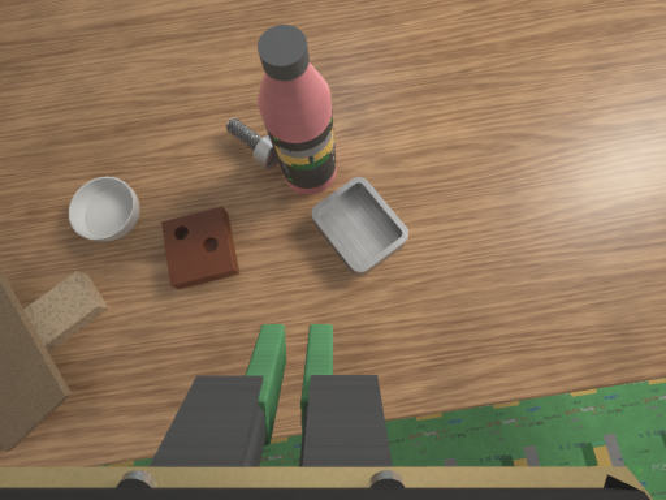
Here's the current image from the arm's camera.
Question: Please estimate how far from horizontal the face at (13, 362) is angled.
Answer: 15°

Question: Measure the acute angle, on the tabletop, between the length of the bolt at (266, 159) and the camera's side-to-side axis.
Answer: 40°

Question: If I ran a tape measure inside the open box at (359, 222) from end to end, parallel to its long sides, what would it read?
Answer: 66 millimetres

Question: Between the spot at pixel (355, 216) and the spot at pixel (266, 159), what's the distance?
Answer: 101 millimetres

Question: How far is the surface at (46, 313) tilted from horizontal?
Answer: 0°

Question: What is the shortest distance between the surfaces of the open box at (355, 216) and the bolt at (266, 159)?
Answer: 66 millimetres

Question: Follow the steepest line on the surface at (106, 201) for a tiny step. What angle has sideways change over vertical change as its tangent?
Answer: 90°

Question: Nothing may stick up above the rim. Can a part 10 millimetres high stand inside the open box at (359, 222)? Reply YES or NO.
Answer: YES

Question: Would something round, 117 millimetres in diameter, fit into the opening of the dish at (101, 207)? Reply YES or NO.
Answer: NO

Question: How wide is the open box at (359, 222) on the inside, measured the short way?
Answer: 51 millimetres

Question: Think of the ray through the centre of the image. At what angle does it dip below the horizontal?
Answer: 75°

